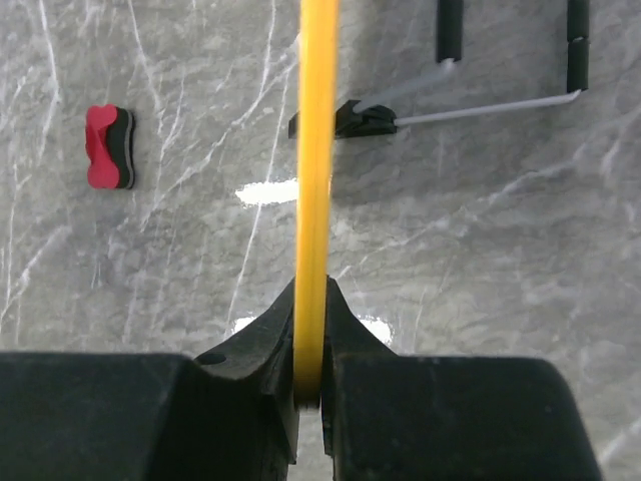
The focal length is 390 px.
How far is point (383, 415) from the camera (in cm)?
3.1
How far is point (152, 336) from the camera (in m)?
0.361
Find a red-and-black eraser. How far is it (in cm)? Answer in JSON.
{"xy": [110, 122], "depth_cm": 33.1}
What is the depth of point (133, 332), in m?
0.369
